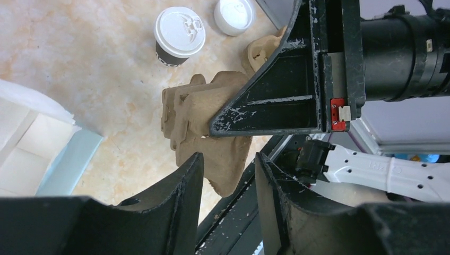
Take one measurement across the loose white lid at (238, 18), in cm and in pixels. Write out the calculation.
True size ≈ 9.3 cm
Opposite edges: (214, 18), (253, 18)
Size in the image = 253 − 214 = 39 px
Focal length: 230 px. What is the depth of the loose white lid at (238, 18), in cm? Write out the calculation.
Distance from the camera = focal length × true size / size in the image = 230 × 9.3 / 39 = 54.8 cm
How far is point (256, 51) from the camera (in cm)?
52.0
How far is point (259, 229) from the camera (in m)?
0.547
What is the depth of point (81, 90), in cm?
42.8
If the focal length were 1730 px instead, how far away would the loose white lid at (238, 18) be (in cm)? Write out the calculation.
Distance from the camera = focal length × true size / size in the image = 1730 × 9.3 / 39 = 412.5 cm
